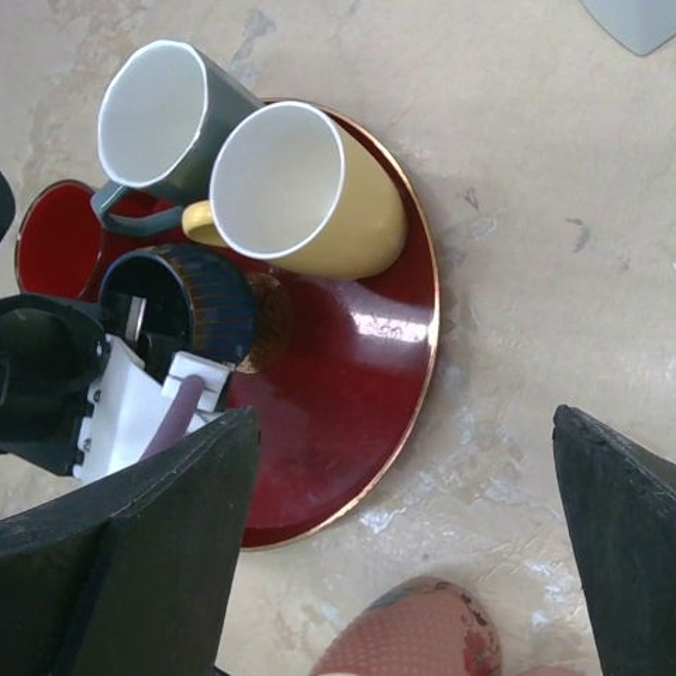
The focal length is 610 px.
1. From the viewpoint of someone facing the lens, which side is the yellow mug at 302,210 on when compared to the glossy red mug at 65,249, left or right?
Left
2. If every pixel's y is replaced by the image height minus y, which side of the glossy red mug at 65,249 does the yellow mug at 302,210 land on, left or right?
Right
